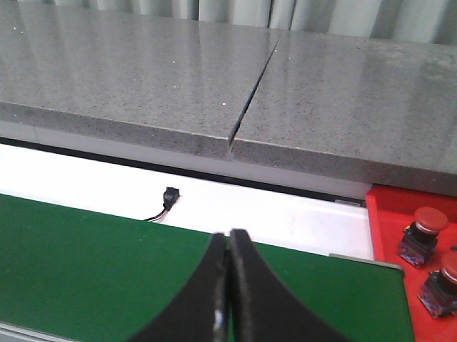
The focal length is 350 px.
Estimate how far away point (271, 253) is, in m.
0.39
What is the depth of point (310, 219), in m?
0.53
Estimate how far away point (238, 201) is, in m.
0.55
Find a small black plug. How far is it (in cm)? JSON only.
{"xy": [172, 194], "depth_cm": 54.4}
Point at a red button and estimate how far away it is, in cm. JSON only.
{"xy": [429, 217], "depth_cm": 42.7}
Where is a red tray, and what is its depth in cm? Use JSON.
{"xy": [390, 206], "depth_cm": 53.5}
